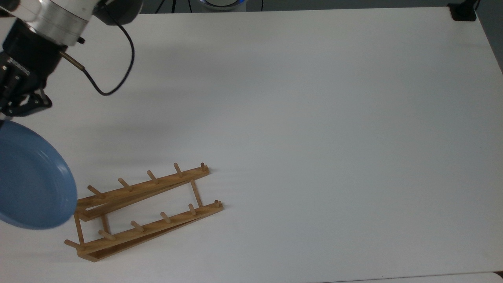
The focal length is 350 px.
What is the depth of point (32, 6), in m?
0.479
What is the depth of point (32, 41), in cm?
49.9
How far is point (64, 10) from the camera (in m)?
0.494
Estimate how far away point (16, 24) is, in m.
0.500
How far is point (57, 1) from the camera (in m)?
0.497
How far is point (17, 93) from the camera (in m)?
0.531
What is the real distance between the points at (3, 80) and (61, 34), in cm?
12.2
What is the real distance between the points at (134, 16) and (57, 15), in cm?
16.7
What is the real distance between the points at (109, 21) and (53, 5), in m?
0.145
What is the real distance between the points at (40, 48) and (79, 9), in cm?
8.0
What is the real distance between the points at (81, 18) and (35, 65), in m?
0.096
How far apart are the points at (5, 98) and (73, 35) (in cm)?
14.0
